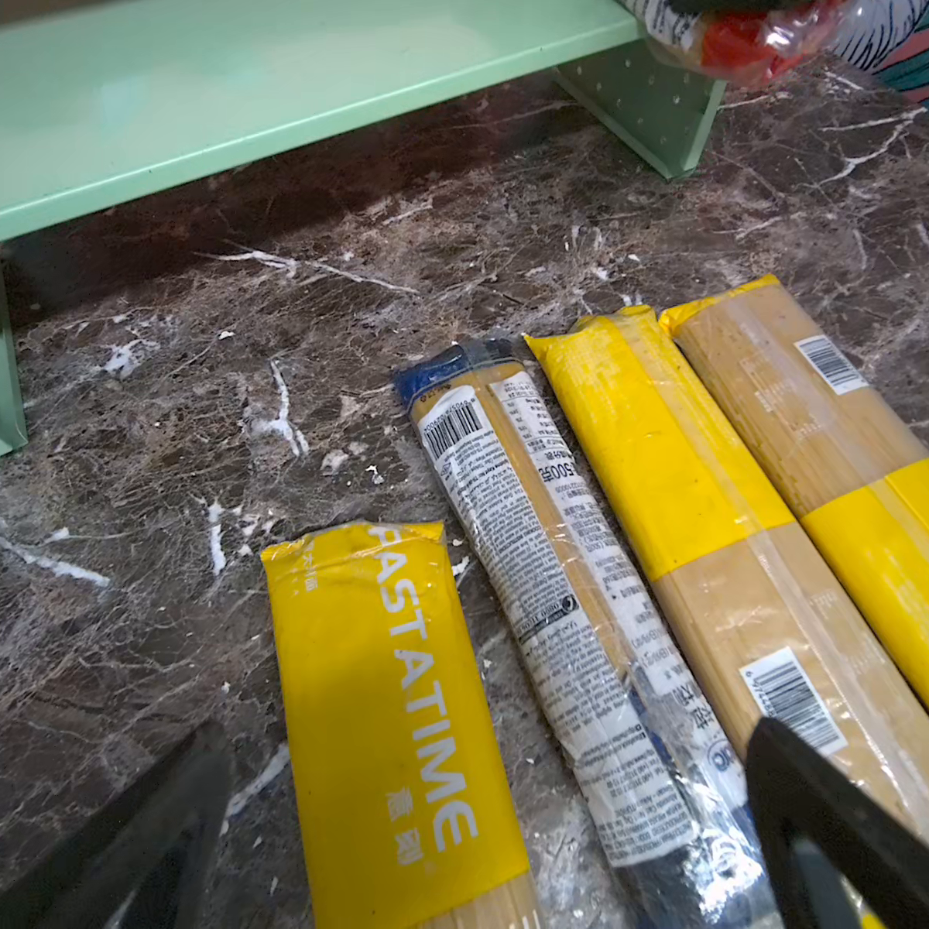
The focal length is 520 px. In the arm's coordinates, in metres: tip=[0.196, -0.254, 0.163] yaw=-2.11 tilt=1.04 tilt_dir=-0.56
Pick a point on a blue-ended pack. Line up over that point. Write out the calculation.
Blue-ended pack: at (568, 580)
Going straight down, the gripper lands at: (469, 780)
Gap right in the image ≈ 0.043 m
Gap up in the image ≈ 0.071 m
Image right, in the arm's axes = (cos(yaw), sin(yaw)) = (cos(-2.11), sin(-2.11)) = (-0.513, -0.858)
Image up, in the arm's axes = (-sin(yaw), cos(yaw)) = (0.858, -0.513)
Move = gap right · image right + gap up · image up = 0.043 · (-0.513, -0.858) + 0.071 · (0.858, -0.513) = (0.039, -0.073) m
New position = tip + move = (0.196, -0.254) + (0.039, -0.073) = (0.235, -0.327) m
Distance to move = √(0.039² + (-0.073)²) = 0.083 m
Lined up to begin with (within 0.02 m)? 0.083 ≥ 0.02, so no
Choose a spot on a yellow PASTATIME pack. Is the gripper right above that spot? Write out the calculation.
Yellow PASTATIME pack: at (391, 707)
Going straight down, the gripper lands at: (469, 780)
Gap right in the image ≈ -0.032 m
Gap up in the image ≈ 0.024 m
Image right, in the arm's axes = (cos(yaw), sin(yaw)) = (cos(-2.11), sin(-2.11)) = (-0.513, -0.858)
Image up, in the arm's axes = (-sin(yaw), cos(yaw)) = (0.858, -0.513)
Move = gap right · image right + gap up · image up = -0.032 · (-0.513, -0.858) + 0.024 · (0.858, -0.513) = (0.037, 0.015) m
New position = tip + move = (0.196, -0.254) + (0.037, 0.015) = (0.233, -0.239) m
Distance to move = √(0.037² + 0.015²) = 0.040 m
Lined up (within 0.02 m)? 0.040 ≥ 0.02, so no
